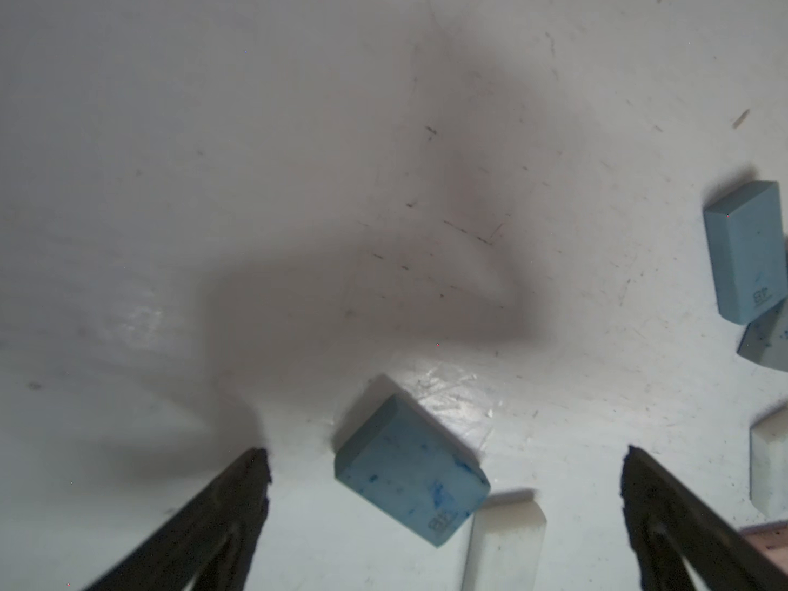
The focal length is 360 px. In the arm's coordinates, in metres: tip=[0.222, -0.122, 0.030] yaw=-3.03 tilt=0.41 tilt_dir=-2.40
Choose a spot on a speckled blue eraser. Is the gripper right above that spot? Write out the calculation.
Speckled blue eraser: pixel (402, 465)
Spot straight below the gripper: (427, 434)
Error right in the image: about -0.007 m
Error up in the image: about -0.008 m
Image right, in the arm's axes = (cos(yaw), sin(yaw)) = (cos(-3.03), sin(-3.03)) = (-0.994, -0.111)
Image up, in the arm's axes = (-sin(yaw), cos(yaw)) = (0.111, -0.994)
Move = error right * image right + error up * image up = -0.007 * (-0.994, -0.111) + (-0.008) * (0.111, -0.994) = (0.006, 0.009) m
Goal = tip + move = (0.222, -0.122) + (0.006, 0.009) = (0.228, -0.113) m
Distance to move = sqrt(0.006^2 + 0.009^2) = 0.011 m
Lined up (within 0.02 m)? 0.011 < 0.02, so yes
